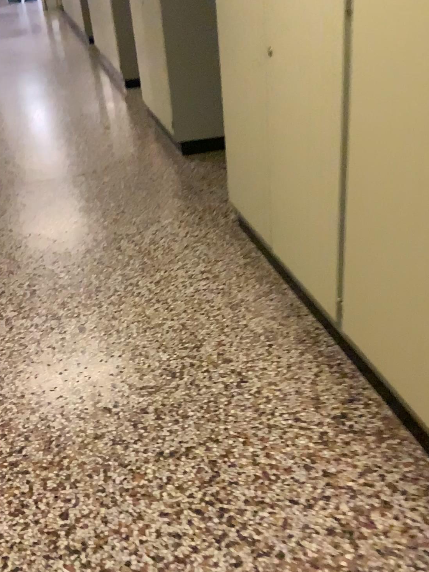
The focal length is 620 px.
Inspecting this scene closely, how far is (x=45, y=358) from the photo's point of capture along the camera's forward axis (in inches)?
93.8

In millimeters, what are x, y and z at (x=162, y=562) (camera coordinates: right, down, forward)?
(-132, 696, 1556)

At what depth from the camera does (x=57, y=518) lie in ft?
5.56

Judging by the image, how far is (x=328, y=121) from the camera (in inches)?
76.7

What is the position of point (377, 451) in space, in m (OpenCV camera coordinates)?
(0.48, 0.48, 1.82)

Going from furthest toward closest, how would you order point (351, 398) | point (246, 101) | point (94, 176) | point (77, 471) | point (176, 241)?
point (94, 176) > point (176, 241) > point (246, 101) > point (351, 398) > point (77, 471)

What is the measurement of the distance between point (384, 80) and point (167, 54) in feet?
9.33

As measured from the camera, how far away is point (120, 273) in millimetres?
2949

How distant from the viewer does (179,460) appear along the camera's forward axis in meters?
1.86

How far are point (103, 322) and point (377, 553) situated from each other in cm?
144

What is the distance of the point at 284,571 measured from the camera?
1.51 metres

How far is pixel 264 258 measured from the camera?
291 cm

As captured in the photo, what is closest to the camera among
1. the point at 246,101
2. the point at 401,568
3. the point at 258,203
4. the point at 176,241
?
the point at 401,568

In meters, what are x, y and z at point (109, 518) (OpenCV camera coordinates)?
(-0.29, 0.64, 1.68)

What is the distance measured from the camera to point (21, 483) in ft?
5.97

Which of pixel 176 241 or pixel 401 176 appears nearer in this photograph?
pixel 401 176

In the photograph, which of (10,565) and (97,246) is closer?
(10,565)

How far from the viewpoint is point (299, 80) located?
80.9 inches

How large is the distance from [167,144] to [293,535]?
3.51 metres

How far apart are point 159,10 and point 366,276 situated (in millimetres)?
2889

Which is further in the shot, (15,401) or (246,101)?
(246,101)

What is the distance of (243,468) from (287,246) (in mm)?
1001

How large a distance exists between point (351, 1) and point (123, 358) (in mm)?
1423
